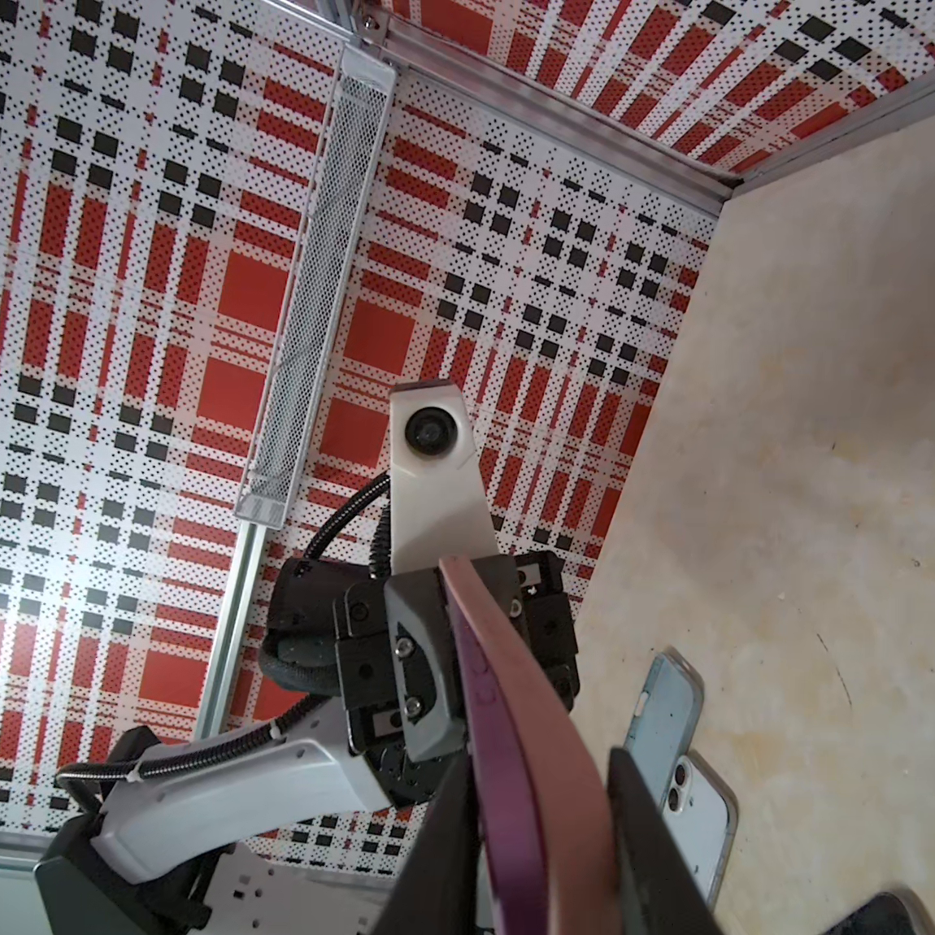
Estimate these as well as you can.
The forward offset of the phone @ (x=700, y=801) from the gripper's fingertips along the approach axis is 0.189 m.
Before approaching the phone @ (x=700, y=801), the arm must first move 0.122 m to the right and 0.282 m down.
